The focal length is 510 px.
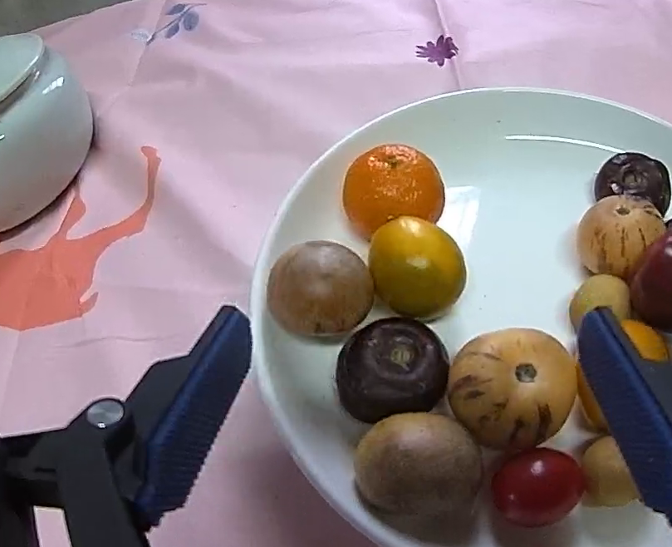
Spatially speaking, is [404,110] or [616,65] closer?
[404,110]

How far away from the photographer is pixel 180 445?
8.6 centimetres

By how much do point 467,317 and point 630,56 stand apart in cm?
25.9

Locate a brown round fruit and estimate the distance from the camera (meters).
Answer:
(320, 288), 0.185 meters

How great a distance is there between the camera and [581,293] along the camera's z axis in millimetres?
186

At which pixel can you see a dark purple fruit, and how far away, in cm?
[393,369], 17.7 cm

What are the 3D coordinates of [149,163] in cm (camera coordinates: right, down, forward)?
(-11.2, -6.1, 28.4)

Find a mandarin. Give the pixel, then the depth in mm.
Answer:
[393,189], 212 mm

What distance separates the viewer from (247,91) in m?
0.31

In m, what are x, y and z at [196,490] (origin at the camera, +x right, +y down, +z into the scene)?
(-0.056, 0.086, 0.182)

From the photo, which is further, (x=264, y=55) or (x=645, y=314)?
(x=264, y=55)

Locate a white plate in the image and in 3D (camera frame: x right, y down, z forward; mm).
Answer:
(522, 147), at (100, -66, 256)

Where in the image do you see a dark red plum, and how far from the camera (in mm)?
(671, 280), 155 mm

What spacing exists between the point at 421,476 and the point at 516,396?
4.0 centimetres

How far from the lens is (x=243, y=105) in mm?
306

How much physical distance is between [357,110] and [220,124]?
0.09 meters

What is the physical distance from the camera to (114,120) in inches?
12.38

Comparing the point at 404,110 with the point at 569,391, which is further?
the point at 404,110

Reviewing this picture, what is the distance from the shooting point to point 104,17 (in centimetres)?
40.6

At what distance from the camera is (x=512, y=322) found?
0.684 feet

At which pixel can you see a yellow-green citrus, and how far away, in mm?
[415, 268], 191 mm

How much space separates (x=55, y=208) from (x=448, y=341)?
0.24 meters

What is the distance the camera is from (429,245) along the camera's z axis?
192 millimetres
